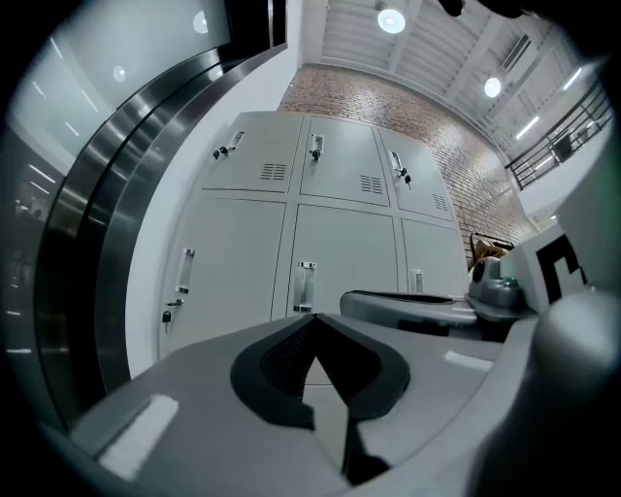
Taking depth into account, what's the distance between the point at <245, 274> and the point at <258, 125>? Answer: Approximately 54.9 centimetres.
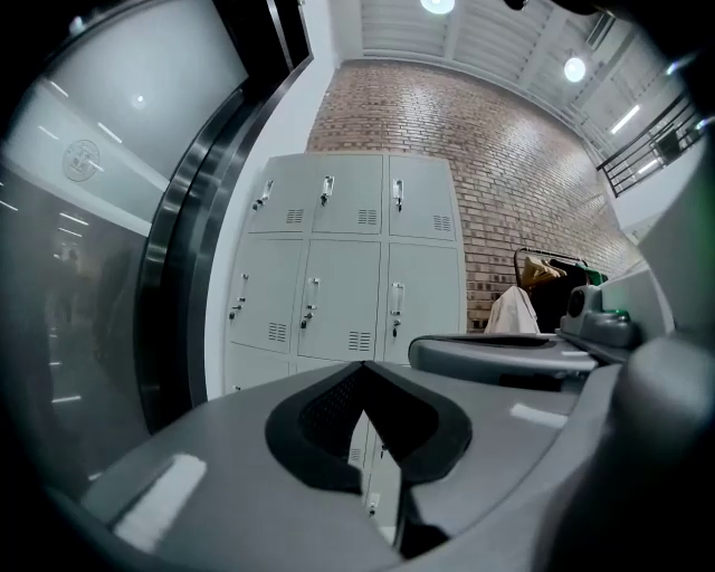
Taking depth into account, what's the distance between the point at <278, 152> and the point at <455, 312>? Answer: Approximately 125.5 centimetres.
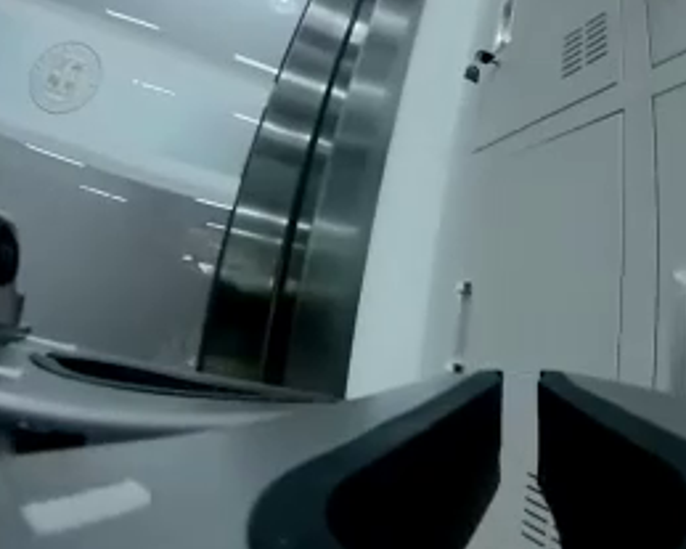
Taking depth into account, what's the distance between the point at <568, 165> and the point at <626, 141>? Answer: Approximately 7.0 centimetres.
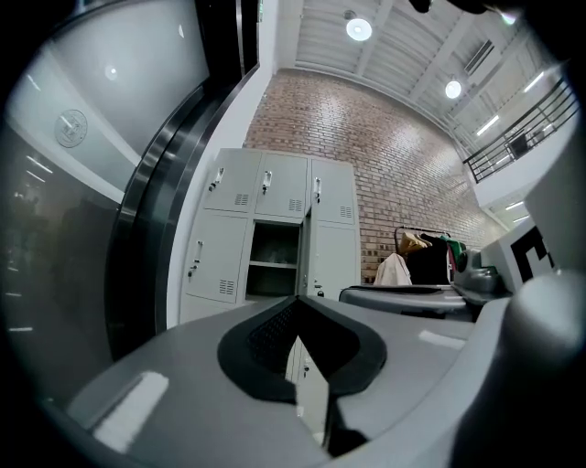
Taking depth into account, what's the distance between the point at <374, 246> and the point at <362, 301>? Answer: Approximately 129.0 centimetres.
